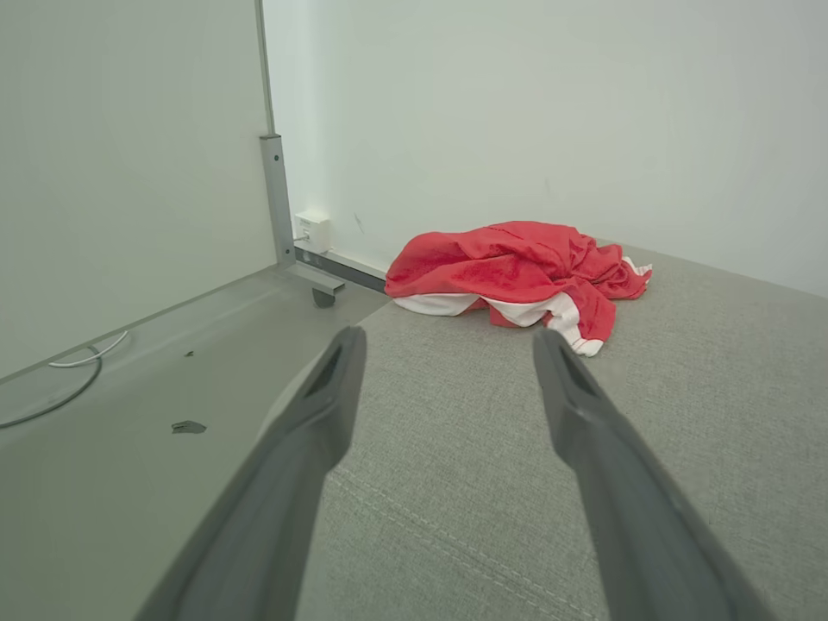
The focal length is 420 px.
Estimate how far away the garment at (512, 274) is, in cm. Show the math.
Physical size ≈ 20.1 cm
Endpoints: (405, 246), (615, 301)
Size in pixels = √((615 - 405)² + (301 - 246)²) = 217 px
Distance = focal length · physical size / size in pixels = 420 · 20.1 / 217 = 38.9 cm
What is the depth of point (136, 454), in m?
0.642
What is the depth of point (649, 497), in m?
0.061
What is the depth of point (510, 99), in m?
0.734
